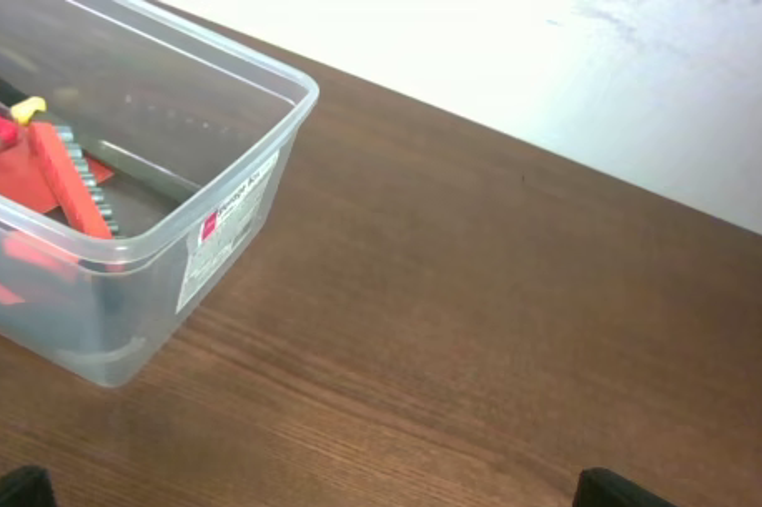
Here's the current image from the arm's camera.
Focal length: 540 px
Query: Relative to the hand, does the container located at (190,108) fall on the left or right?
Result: Left.
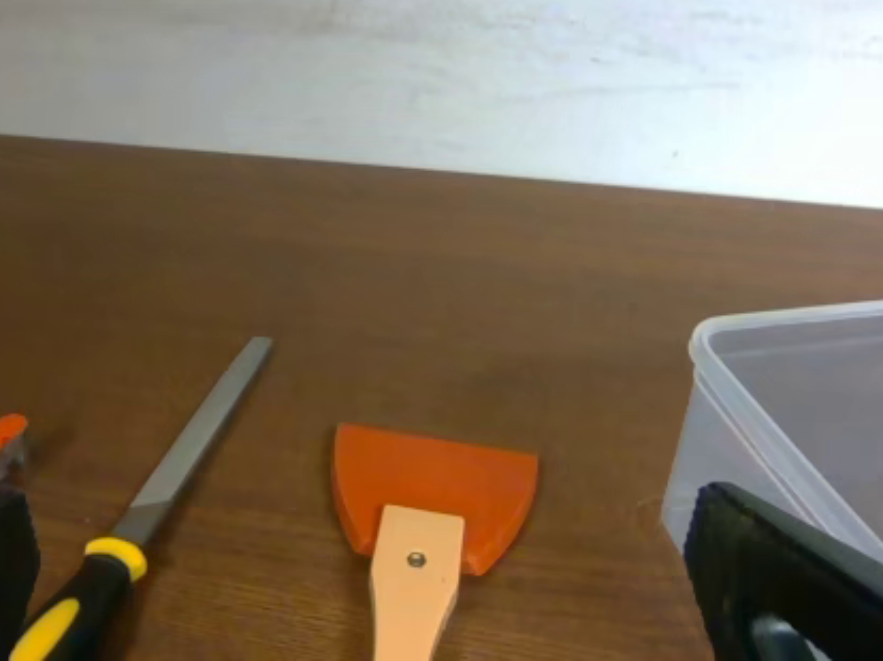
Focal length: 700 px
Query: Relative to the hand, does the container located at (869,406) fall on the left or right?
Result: Right.
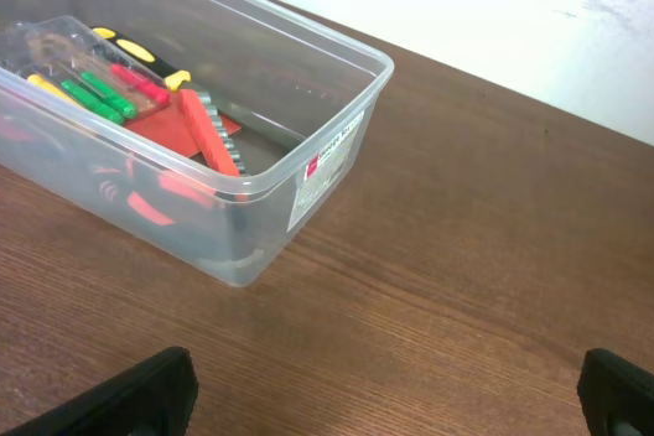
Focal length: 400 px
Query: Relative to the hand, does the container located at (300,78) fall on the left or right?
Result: Left.
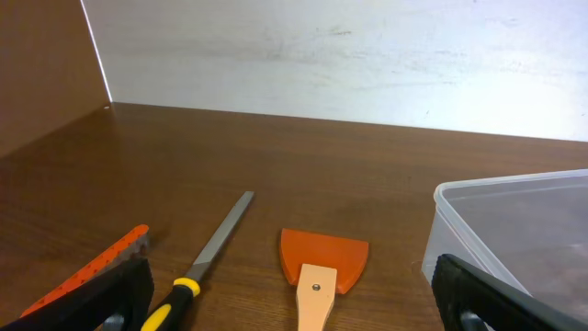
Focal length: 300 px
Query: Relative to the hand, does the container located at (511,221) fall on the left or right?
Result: Right.
